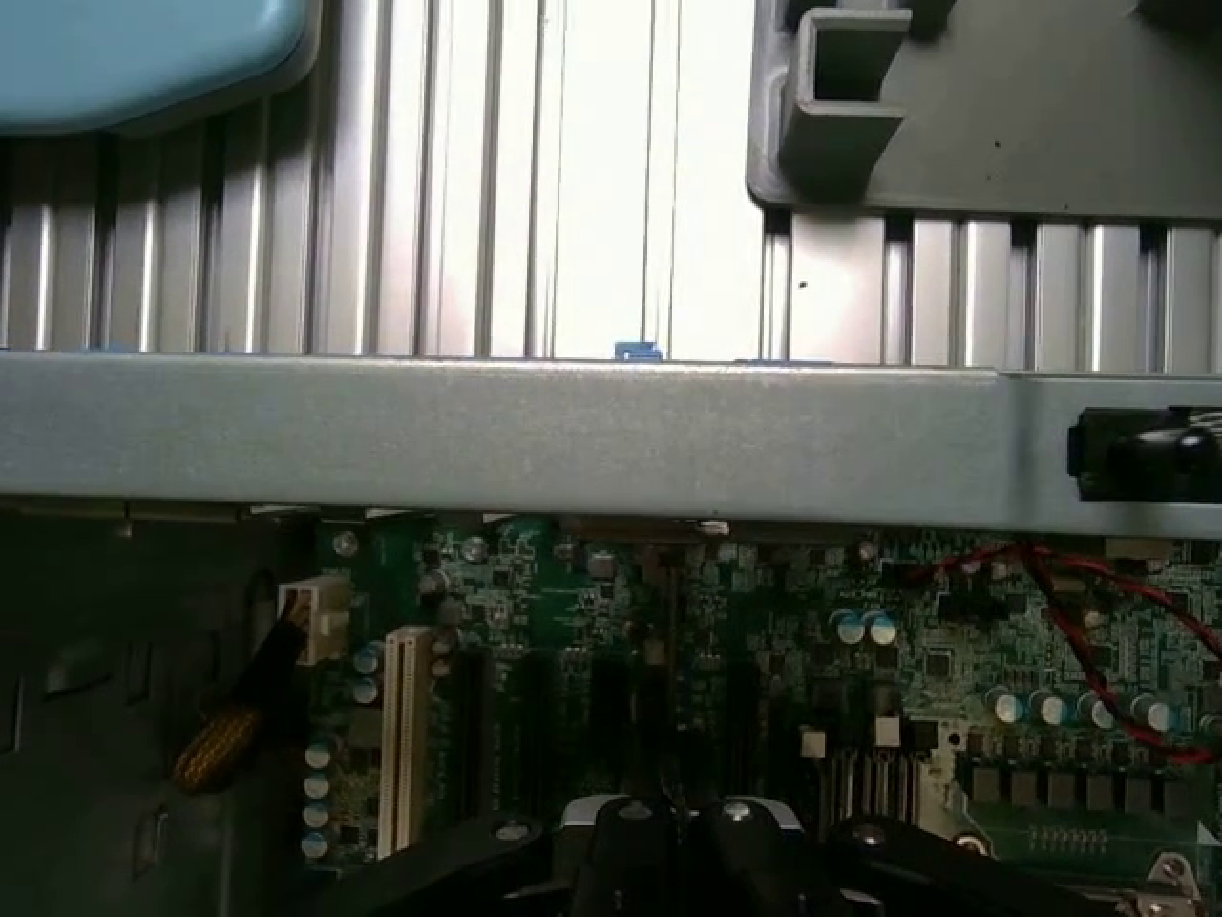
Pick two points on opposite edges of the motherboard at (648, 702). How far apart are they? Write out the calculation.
Real span ≈ 24.0 cm
Endpoints: (309, 690), (1114, 720)
Span in the image = √((1114 - 309)² + (720 - 690)²) = 806 px
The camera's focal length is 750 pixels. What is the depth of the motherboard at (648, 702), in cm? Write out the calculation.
Depth = focal length · real span / span in the image = 750 · 24.0 / 806 = 22.3 cm
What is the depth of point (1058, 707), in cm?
21.1
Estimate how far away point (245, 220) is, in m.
0.26
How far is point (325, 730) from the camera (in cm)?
23.5
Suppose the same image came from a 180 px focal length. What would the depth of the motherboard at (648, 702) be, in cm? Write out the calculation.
Depth = focal length · real span / span in the image = 180 · 24.0 / 806 = 5.4 cm
